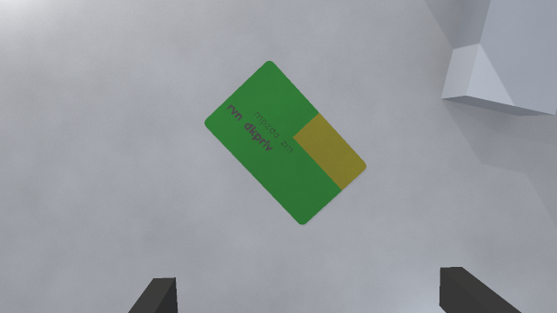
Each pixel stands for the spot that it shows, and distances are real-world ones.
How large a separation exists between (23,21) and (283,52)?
147 mm

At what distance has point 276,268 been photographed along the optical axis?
20.7 cm

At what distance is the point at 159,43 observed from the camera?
0.631ft

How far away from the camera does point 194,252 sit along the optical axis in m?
0.205

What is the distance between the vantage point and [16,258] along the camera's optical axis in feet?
0.667

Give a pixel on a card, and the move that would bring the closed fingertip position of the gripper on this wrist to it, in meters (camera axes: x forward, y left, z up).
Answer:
(285,143), offset (0.098, 0.005, 0.048)

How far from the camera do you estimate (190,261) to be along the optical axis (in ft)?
0.674

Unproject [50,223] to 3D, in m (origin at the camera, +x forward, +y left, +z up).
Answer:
(0.201, 0.136, -0.040)

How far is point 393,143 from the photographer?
201mm

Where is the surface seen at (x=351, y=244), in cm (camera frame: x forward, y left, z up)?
(20.7, -4.5, -5.4)

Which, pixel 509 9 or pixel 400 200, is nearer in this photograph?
pixel 509 9

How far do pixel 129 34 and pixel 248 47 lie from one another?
68 mm

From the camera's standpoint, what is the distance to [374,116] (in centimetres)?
19.9

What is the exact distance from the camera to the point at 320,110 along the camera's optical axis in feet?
0.650

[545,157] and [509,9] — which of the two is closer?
[509,9]

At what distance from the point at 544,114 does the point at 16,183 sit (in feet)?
0.979

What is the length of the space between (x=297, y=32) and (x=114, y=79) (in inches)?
4.27
